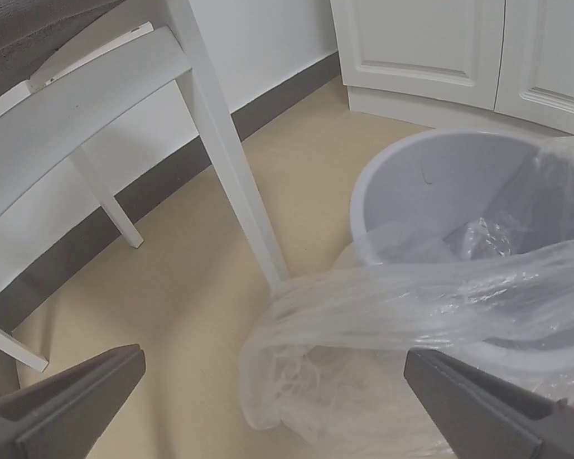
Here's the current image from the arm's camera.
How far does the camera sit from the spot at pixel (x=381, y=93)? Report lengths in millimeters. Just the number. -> 702
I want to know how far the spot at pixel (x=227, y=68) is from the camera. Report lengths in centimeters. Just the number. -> 68.8
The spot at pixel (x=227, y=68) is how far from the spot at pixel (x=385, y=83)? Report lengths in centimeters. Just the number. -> 41.2
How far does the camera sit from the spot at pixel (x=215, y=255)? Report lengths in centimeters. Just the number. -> 54.0
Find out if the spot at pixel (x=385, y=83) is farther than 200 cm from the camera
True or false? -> false
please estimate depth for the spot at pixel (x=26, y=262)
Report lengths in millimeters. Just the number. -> 489
